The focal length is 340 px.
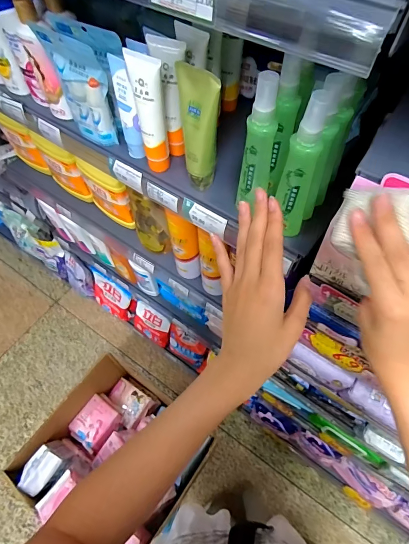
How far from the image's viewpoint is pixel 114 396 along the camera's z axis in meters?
0.964

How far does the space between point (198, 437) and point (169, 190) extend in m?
0.336

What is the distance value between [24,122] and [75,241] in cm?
60.2

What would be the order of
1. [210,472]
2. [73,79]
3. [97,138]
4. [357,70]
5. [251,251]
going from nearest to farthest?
[357,70] → [251,251] → [73,79] → [97,138] → [210,472]

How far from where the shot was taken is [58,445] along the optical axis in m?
0.824

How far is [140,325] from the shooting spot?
1405 mm

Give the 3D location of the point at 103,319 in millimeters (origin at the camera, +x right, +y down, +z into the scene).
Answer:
(-469, 221, 1583)

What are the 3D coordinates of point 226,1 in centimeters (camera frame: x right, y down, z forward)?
(1.6, -18.8, 23.8)

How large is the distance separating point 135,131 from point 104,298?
1045 millimetres

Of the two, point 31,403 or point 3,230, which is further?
point 3,230

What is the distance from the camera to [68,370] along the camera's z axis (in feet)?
4.882

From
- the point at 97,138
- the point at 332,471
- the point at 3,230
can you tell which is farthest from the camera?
the point at 3,230

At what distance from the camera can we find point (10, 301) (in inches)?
63.78

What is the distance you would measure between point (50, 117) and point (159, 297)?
2.271 feet

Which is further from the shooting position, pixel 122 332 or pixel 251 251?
pixel 122 332

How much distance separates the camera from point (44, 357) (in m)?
1.520

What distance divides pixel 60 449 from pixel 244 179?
76.6 centimetres

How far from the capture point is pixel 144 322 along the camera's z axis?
4.521 ft

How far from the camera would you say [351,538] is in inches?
46.38

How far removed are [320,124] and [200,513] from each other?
0.563 meters

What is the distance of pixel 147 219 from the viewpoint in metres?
0.722

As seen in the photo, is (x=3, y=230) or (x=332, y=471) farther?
(x=3, y=230)

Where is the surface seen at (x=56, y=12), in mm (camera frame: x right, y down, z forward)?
(-202, -356, 468)
